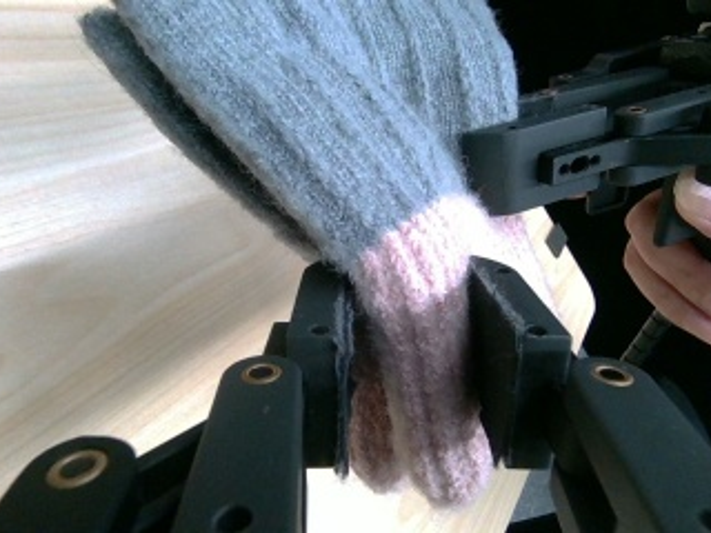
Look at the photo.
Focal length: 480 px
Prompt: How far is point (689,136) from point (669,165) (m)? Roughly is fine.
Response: 0.01 metres

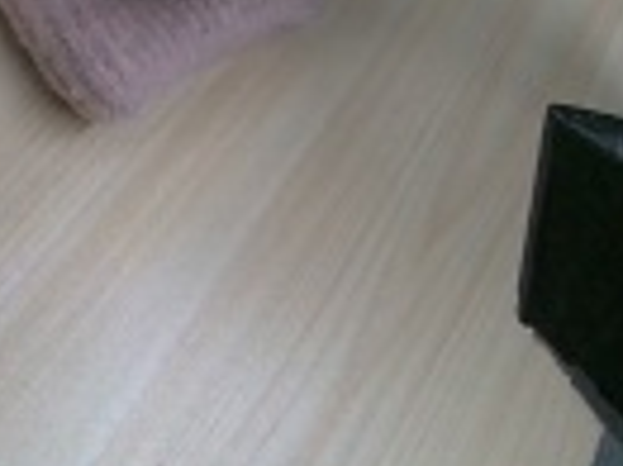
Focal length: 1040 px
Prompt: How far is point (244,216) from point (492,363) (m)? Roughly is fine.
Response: 0.08 metres

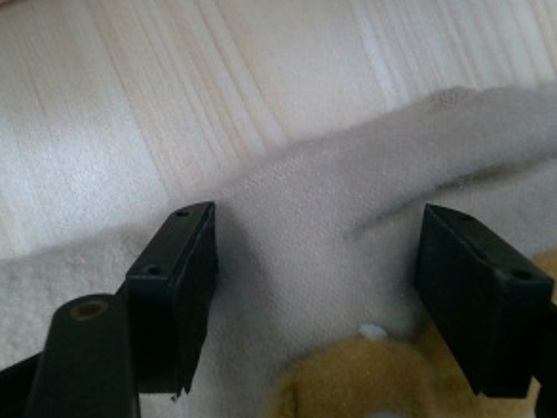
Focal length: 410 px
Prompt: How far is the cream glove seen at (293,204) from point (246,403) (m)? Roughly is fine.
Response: 0.05 metres

